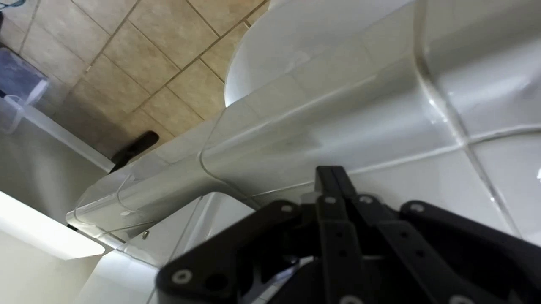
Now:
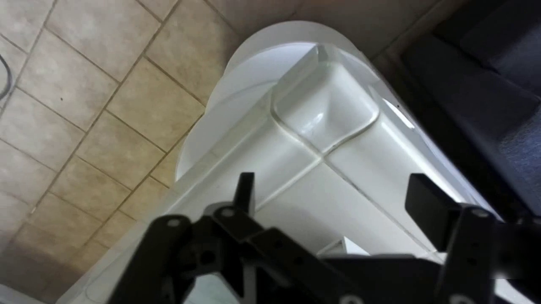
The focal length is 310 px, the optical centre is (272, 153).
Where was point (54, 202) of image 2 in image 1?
[107, 64]
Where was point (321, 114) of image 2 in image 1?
[514, 83]
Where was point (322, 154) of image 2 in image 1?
[468, 140]
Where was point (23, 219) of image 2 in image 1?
[79, 74]
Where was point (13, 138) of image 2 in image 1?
out of view
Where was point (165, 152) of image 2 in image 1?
[219, 36]
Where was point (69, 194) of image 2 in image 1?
[121, 60]
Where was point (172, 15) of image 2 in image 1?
out of view
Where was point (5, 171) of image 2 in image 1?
[62, 23]
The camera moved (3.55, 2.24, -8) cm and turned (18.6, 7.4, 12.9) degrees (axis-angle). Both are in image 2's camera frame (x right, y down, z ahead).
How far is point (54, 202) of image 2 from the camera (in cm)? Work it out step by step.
Match in image 1: (107, 64)
Lens distortion: small
Without the rotation = (107, 64) rotated by (-18.6, -7.4, -12.9) degrees = (50, 209)
Disparity in y = 209 − 202 = 7 px, too small to triangulate
Depth by eye ≈ 159.3 cm
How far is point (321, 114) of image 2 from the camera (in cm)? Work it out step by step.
Match in image 1: (514, 83)
Lens distortion: small
Without the rotation = (514, 83) rotated by (-18.6, -7.4, -12.9) degrees = (439, 144)
Disparity in x = 439 − 321 = 118 px
Pixels from centre = 439 − 272 = 167 px
Depth = (focal length × move right − pixels from centre × move ahead) / disparity = (310 × 3.55 − 167 × (-8)) / 118 = (1100.5 − (-1336)) / 118 = 2436.5 / 118 = 20.6 cm
